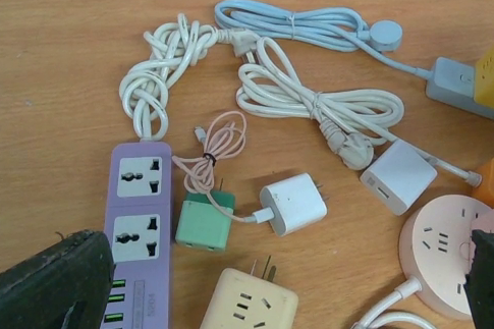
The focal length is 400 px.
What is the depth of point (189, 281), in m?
0.317
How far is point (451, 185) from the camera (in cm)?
39.7
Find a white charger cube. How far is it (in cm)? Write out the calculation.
Pixel: (295, 203)
Edge pixels: (283, 181), (303, 226)
Apparent size = √((303 − 283)² + (226 − 181)²) = 49 px
Real size ≈ 4.1 cm
Depth = focal length × real size / apparent size = 400 × 4.1 / 49 = 33.5 cm
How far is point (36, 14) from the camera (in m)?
0.430
